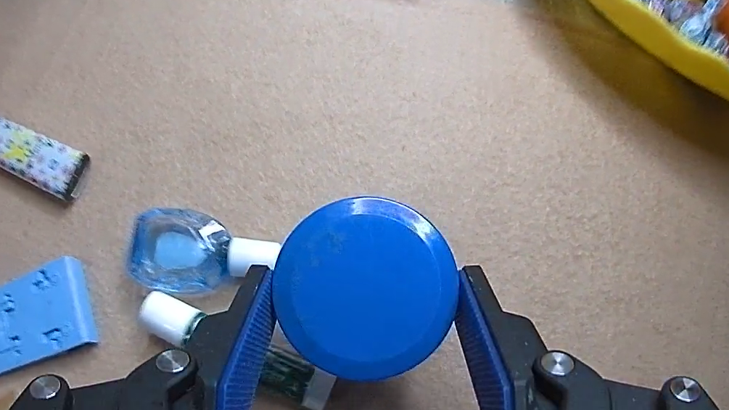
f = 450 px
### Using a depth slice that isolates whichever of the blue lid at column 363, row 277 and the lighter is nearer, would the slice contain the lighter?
no

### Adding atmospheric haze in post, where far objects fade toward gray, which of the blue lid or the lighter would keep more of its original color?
the blue lid

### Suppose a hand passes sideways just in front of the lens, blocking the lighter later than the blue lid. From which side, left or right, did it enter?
right

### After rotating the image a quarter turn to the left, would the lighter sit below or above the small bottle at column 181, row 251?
below

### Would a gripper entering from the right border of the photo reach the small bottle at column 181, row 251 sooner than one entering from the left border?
no

